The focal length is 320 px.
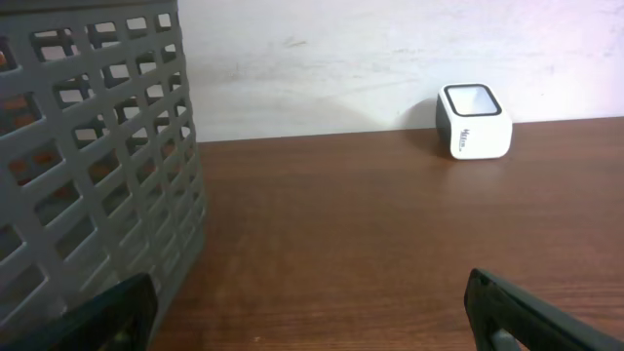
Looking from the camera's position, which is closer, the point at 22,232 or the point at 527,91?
the point at 22,232

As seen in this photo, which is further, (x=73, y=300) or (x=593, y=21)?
(x=593, y=21)

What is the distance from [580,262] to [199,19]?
2.040 feet

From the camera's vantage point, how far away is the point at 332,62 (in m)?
0.567

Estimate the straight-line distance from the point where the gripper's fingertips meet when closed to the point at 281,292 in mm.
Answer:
225

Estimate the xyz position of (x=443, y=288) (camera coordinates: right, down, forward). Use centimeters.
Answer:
(12.2, 10.5, 29.5)

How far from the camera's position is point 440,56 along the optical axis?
1.828ft

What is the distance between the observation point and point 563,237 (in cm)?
34.0

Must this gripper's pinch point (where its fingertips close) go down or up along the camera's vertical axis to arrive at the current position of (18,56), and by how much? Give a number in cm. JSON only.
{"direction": "up", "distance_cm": 8.5}

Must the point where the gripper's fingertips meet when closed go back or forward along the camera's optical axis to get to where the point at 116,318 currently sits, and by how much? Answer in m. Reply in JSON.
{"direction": "back", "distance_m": 0.019}

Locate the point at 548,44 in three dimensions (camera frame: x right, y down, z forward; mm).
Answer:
(408, -228, 542)

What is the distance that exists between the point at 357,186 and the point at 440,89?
24.1 centimetres

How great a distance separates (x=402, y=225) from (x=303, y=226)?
11.8 cm

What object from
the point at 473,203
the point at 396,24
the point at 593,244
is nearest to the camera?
the point at 593,244

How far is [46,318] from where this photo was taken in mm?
147

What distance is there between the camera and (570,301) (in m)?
0.273

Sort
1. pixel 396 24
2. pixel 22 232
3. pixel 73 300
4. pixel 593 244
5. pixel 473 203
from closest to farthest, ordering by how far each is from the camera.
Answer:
pixel 22 232, pixel 73 300, pixel 593 244, pixel 473 203, pixel 396 24

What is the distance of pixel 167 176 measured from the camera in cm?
26.0

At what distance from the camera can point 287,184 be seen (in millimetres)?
475

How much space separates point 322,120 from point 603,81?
517 mm

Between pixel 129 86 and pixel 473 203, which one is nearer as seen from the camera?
pixel 129 86

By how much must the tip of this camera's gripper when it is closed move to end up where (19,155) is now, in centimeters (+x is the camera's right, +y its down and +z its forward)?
(-12.5, -4.3, 4.0)

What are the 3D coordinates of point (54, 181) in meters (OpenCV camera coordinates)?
(-0.126, 0.003, 0.152)

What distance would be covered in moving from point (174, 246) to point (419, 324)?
0.224 metres

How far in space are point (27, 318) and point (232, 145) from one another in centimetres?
49.0

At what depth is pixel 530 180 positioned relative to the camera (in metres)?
0.436

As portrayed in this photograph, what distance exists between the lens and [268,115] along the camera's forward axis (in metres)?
0.620
